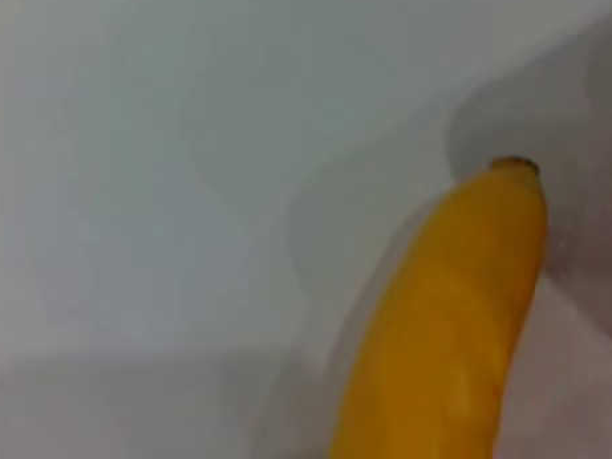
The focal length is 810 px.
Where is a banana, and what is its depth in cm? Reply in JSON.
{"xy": [425, 392], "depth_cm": 19.9}
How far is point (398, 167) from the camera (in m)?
0.28
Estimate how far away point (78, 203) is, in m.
0.27
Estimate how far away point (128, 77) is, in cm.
30.7
